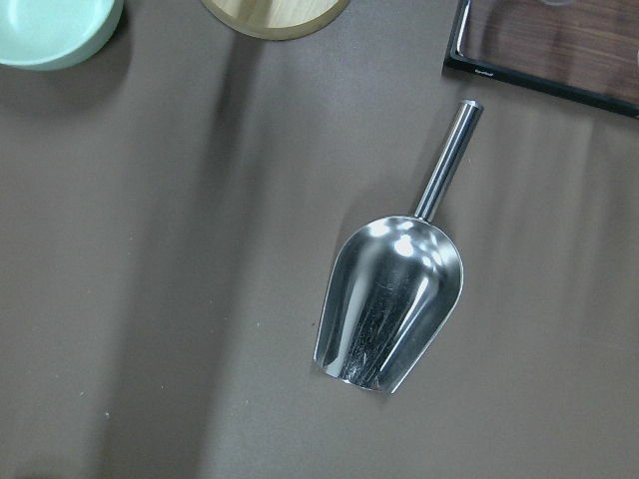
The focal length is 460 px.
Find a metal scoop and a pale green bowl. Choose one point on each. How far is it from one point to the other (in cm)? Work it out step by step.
Metal scoop: at (393, 291), depth ≈ 36.2 cm
Pale green bowl: at (45, 34), depth ≈ 36.7 cm
Offset across the image ≈ 34.5 cm
Depth offset = 36.7 − 36.2 = 0.5 cm
Total distance = √(offset across the image² + depth offset²) = √(34.5² + 0.5²) = 34.5 cm
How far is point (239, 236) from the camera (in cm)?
38.2
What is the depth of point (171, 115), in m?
0.381
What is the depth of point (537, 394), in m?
0.390
